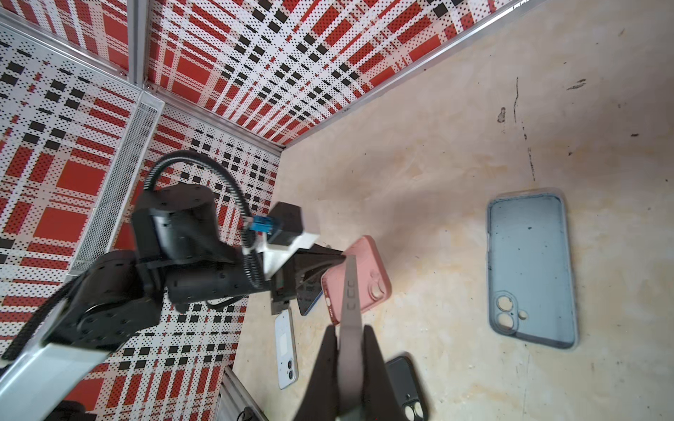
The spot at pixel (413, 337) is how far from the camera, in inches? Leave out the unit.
13.4
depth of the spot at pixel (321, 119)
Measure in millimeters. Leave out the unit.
772
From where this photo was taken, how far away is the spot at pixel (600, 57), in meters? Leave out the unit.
0.255
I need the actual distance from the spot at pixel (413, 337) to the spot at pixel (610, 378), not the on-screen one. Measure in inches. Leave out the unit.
7.5
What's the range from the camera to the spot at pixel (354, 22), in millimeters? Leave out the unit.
460
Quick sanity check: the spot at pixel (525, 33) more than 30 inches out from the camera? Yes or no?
No
